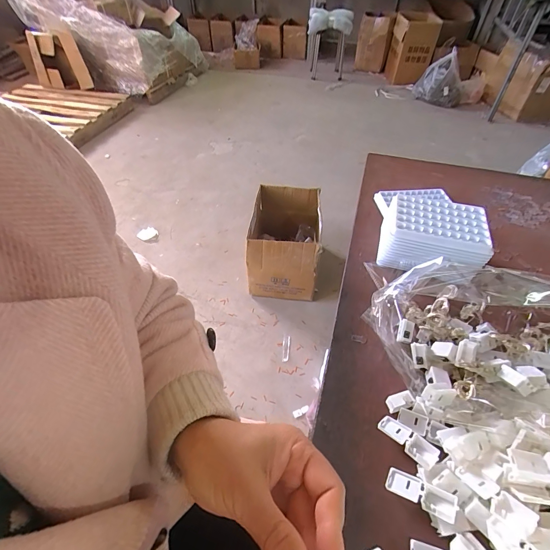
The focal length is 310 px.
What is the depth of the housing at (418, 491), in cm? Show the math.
Endpoints: (387, 479), (457, 512)
True size ~ 6.9 cm
Size in the image = sqrt((457 - 387)**2 + (512 - 479)**2) = 77 px
Depth = focal length * true size / size in the image = 310 * 6.9 / 77 = 27.8 cm
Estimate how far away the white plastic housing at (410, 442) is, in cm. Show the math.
Endpoints: (380, 420), (436, 463)
True size ~ 6.8 cm
Size in the image = sqrt((436 - 380)**2 + (463 - 420)**2) = 71 px
Depth = focal length * true size / size in the image = 310 * 6.8 / 71 = 29.7 cm
